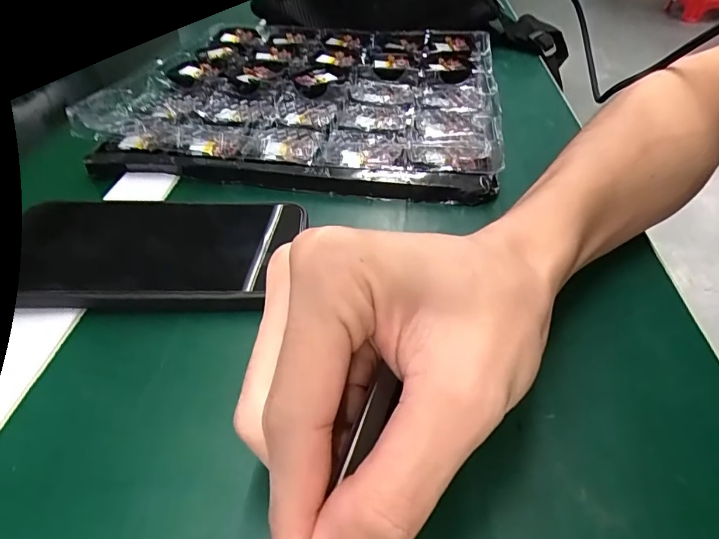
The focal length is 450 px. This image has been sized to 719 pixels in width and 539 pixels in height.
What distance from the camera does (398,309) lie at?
0.133 metres

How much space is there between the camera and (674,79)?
0.283 m

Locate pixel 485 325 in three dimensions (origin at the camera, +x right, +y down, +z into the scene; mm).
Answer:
(37, 17, 133)

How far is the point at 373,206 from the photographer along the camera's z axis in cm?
29.4

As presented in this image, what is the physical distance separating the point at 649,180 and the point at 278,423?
8.87 inches

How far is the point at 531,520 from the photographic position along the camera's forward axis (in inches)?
6.03

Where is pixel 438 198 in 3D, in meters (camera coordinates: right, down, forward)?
(0.050, -0.046, 0.288)

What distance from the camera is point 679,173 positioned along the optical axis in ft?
0.818

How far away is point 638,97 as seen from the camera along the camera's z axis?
0.277 metres

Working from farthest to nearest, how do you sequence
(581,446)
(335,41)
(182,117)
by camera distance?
(335,41)
(182,117)
(581,446)

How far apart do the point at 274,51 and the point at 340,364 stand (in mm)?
406

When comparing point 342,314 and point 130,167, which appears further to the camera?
point 130,167

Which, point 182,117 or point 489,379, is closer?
point 489,379

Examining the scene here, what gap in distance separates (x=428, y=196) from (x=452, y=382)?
184 mm

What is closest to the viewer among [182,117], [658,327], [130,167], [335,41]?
[658,327]

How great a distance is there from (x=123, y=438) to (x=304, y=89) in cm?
29.9

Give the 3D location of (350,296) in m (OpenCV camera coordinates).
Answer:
(-0.003, 0.008, 0.125)

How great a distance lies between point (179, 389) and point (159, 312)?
0.046 metres

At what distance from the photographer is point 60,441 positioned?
17.5 cm

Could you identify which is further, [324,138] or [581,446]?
[324,138]

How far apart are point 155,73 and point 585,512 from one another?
42.5cm

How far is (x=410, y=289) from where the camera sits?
13.4 cm

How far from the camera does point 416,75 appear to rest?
39.9cm
